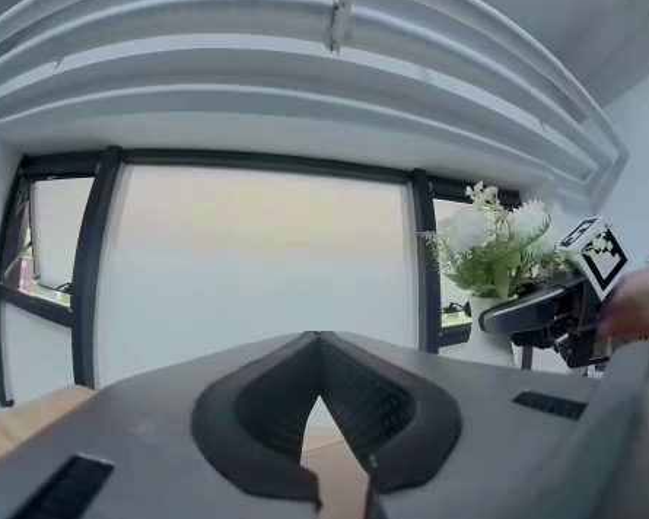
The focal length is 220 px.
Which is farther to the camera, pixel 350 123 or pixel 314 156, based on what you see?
pixel 314 156

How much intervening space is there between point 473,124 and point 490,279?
3.965 feet

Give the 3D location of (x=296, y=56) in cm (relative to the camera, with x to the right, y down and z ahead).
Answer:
(-9.9, -77.1, 62.5)

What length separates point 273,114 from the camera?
2.252 feet

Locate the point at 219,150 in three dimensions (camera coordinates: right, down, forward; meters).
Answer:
(-0.503, -0.510, 0.902)

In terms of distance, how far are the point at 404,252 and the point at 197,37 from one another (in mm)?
1331

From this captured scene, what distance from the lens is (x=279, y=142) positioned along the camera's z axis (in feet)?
2.827

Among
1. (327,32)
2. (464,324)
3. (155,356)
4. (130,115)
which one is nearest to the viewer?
(327,32)

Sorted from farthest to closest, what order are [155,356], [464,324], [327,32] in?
[464,324], [155,356], [327,32]

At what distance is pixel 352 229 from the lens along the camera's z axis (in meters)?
1.075

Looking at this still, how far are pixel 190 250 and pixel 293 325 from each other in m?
0.576

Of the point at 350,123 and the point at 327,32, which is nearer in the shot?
the point at 327,32

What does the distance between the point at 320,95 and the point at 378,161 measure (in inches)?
17.13

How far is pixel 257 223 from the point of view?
977 mm

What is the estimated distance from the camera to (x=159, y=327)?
83.9cm

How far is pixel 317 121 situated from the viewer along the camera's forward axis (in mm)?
728

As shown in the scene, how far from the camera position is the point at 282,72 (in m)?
0.698

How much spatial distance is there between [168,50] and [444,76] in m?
1.190

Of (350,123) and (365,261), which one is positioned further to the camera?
(365,261)

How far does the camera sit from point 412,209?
112.9cm

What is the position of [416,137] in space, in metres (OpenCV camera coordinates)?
(0.400, -0.508, 0.816)

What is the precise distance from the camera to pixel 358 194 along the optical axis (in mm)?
1102

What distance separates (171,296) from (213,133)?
2.433 feet
